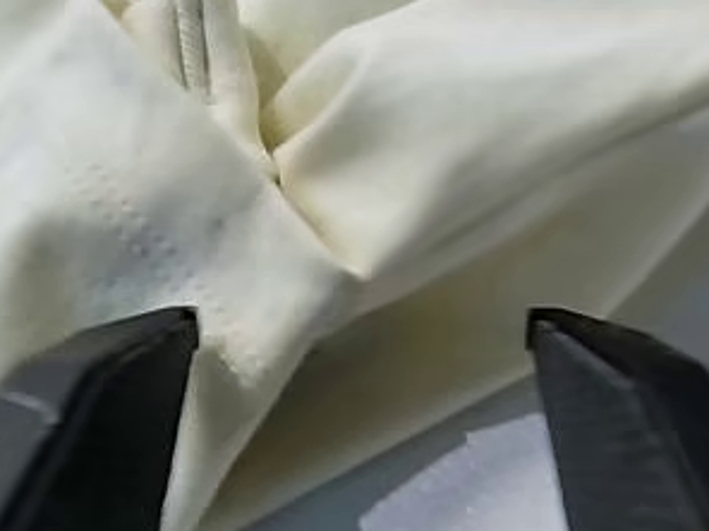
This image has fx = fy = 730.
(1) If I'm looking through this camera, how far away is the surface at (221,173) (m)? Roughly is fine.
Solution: 0.10 m.
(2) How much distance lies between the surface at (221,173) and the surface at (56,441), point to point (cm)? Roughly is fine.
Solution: 5 cm.
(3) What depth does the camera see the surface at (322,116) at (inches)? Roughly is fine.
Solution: 4 in.
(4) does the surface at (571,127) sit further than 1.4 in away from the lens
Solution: Yes.
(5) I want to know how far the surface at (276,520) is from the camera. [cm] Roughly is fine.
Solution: 11 cm.
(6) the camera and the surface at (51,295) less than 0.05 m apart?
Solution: No.
